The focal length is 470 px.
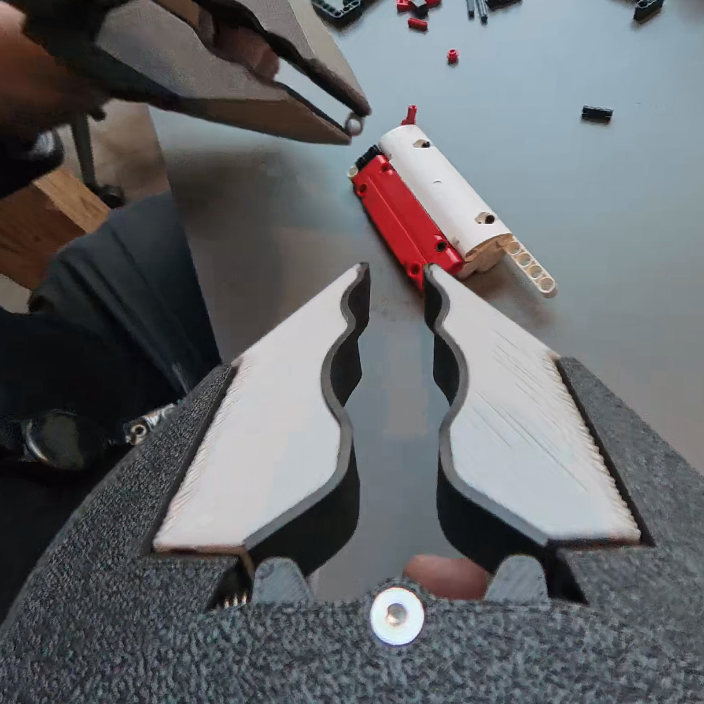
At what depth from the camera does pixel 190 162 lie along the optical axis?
304 millimetres

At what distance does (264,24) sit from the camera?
0.163 m

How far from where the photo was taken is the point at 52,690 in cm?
5.6

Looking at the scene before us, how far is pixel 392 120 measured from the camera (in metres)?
0.274

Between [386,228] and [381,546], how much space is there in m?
0.142

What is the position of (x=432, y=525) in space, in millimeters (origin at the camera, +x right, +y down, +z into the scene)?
(33, 65, 180)

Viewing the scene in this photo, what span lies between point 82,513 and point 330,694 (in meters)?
0.045

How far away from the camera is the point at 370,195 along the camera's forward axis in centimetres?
23.8

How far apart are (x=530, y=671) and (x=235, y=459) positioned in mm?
50

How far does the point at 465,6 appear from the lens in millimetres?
304

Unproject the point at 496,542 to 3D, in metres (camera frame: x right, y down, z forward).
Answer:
(0.022, 0.028, 0.069)

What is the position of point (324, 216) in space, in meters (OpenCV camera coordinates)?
(-0.013, -0.077, 0.257)

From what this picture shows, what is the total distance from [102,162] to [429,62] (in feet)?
4.898

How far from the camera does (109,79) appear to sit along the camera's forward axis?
7.10 inches

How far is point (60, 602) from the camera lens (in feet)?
0.207

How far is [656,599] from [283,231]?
0.239m

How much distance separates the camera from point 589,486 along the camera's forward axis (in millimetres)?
69
